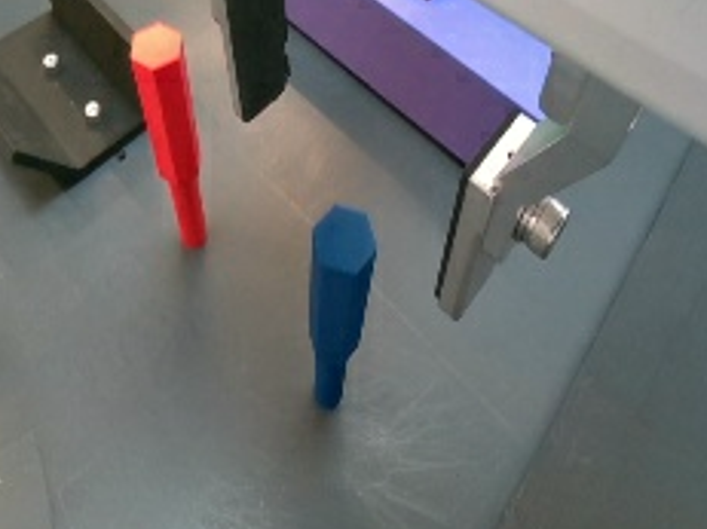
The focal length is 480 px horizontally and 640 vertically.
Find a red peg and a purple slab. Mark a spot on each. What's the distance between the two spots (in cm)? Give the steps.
Red peg: at (157, 50), depth: about 19.7 cm
Purple slab: at (451, 65), depth: about 28.2 cm
Difference in the image plane: about 14.6 cm
Depth difference = 28.2 - 19.7 = 8.5 cm
Distance = sqrt(difference in the image plane^2 + depth difference^2) = sqrt(14.6^2 + 8.5^2) = 16.9 cm
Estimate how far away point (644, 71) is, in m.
0.062
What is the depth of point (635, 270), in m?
0.272
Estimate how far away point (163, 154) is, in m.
0.225
